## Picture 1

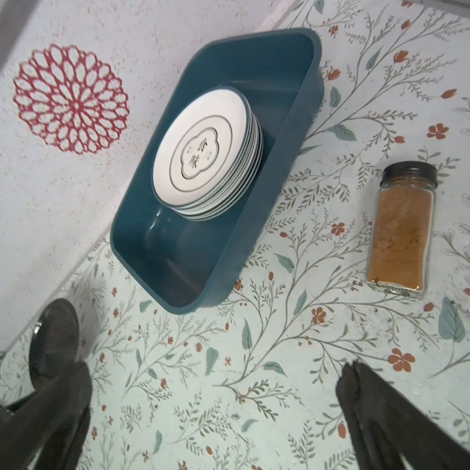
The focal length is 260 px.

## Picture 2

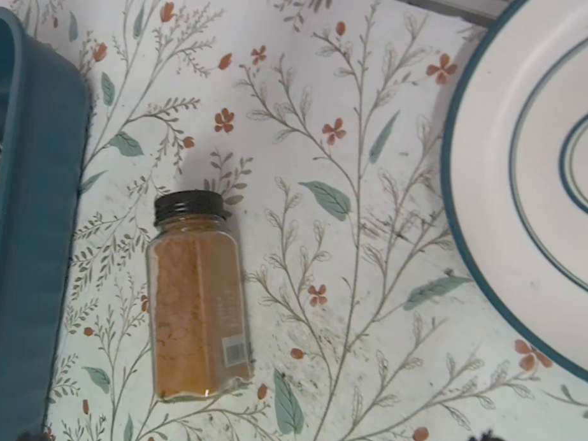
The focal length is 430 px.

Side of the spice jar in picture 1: right.
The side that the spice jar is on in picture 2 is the left.
